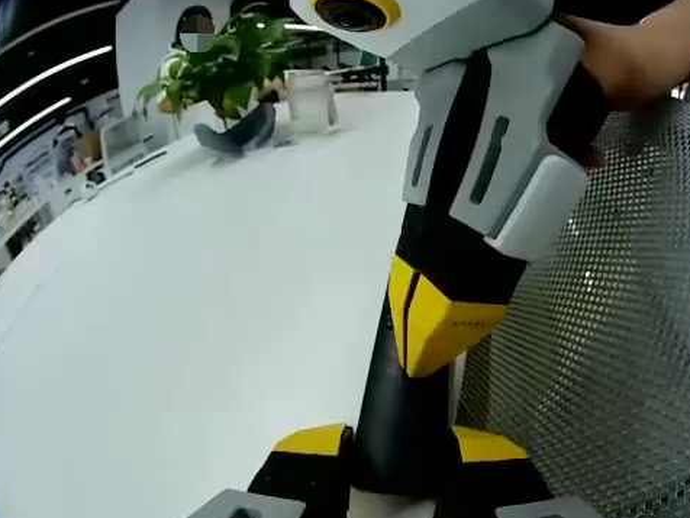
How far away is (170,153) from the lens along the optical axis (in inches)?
32.21

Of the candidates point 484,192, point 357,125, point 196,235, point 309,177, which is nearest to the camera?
point 484,192

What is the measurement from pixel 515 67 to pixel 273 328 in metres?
0.18

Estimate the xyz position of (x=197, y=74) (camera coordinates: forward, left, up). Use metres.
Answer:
(0.502, 0.325, 0.377)

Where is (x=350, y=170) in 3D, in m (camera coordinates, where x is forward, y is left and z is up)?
(0.396, -0.004, 0.117)

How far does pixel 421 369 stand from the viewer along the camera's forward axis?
10.9 cm

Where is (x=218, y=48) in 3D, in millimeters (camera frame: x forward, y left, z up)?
(471, 276, 414)

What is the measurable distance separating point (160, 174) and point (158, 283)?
0.49 meters

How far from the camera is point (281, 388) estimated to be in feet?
0.49

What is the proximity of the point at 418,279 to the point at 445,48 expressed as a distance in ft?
0.27

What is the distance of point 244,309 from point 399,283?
0.421 ft

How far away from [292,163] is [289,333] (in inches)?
13.43

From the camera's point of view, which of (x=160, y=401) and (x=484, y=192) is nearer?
(x=484, y=192)

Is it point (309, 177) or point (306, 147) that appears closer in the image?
point (309, 177)

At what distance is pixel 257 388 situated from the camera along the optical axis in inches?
5.95

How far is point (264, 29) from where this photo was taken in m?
0.49

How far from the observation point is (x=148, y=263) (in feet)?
0.91

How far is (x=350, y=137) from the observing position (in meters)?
0.56

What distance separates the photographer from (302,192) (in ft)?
1.16

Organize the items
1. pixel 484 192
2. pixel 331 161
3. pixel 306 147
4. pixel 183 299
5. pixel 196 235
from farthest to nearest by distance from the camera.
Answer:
pixel 306 147, pixel 331 161, pixel 196 235, pixel 183 299, pixel 484 192

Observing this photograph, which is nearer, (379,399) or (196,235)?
(379,399)

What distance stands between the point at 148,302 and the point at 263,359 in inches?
5.48

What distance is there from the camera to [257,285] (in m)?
0.22
